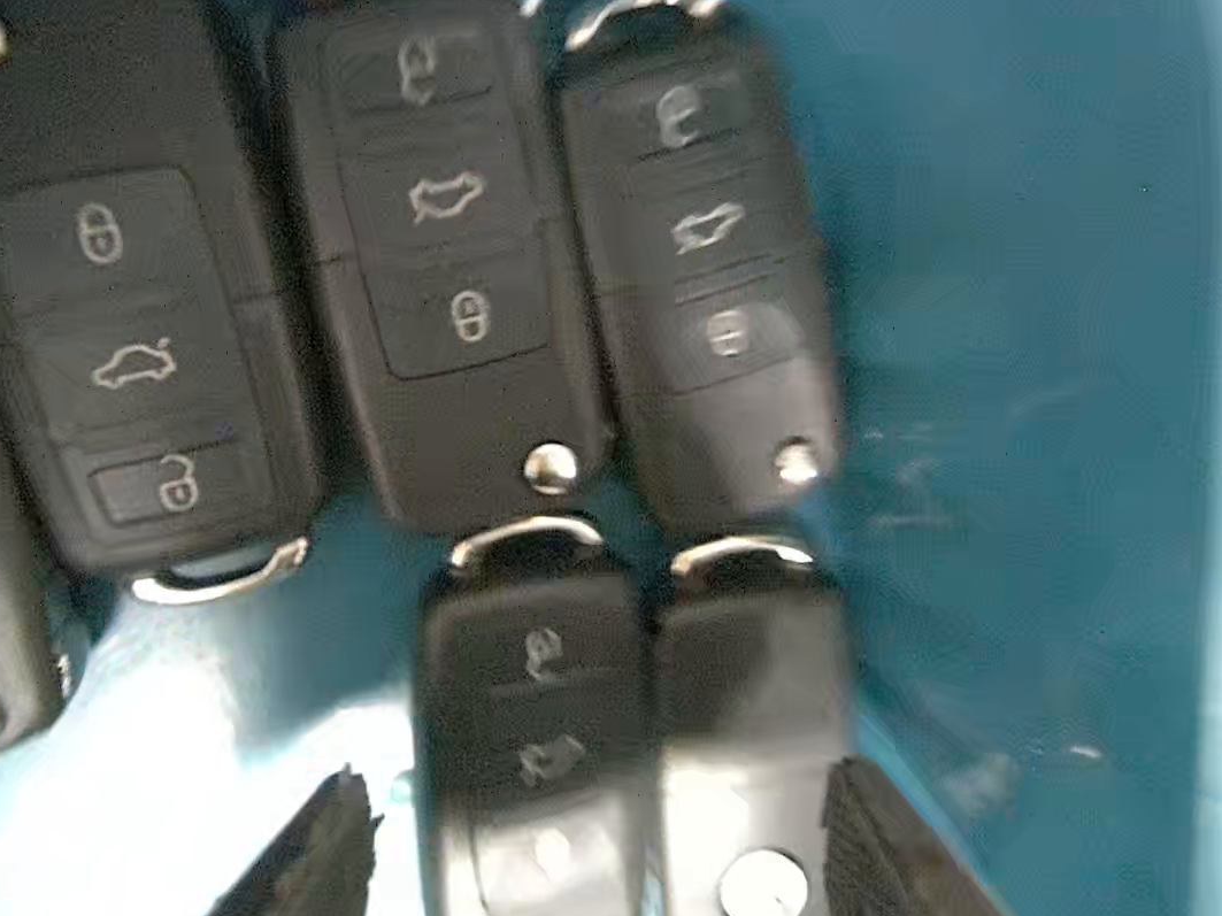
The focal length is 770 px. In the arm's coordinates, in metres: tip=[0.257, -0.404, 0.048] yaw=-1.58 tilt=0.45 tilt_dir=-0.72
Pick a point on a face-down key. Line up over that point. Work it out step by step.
Face-down key: at (751, 761)
Spot straight below the gripper: (585, 787)
Error right in the picture ~ 0.023 m
Error up in the picture ~ 0.000 m
Picture right, in the arm's axes = (cos(yaw), sin(yaw)) = (cos(-1.58), sin(-1.58)) = (-0.009, -1.000)
Picture up, in the arm's axes = (-sin(yaw), cos(yaw)) = (1.000, -0.009)
Move = error right * picture right + error up * picture up = 0.023 * (-0.009, -1.000) + 0.000 * (1.000, -0.009) = (0.000, -0.023) m
Goal = tip + move = (0.257, -0.404) + (0.000, -0.023) = (0.257, -0.427) m
Distance to move = sqrt(0.000**2 + (-0.023)**2) = 0.023 m
Lined up already (within 0.02 m)? 0.023 >= 0.02, so no
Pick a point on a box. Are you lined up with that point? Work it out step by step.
Box: at (1051, 204)
Spot straight below the gripper: (585, 787)
Error right in the picture ~ 0.041 m
Error up in the picture ~ 0.069 m
Picture right, in the arm's axes = (cos(yaw), sin(yaw)) = (cos(-1.58), sin(-1.58)) = (-0.009, -1.000)
Picture up, in the arm's axes = (-sin(yaw), cos(yaw)) = (1.000, -0.009)
Move = error right * picture right + error up * picture up = 0.041 * (-0.009, -1.000) + 0.069 * (1.000, -0.009) = (0.069, -0.042) m
Goal = tip + move = (0.257, -0.404) + (0.069, -0.042) = (0.326, -0.446) m
Distance to move = sqrt(0.069**2 + (-0.042)**2) = 0.081 m
Lined up (within 0.02 m)? 0.081 >= 0.02, so no
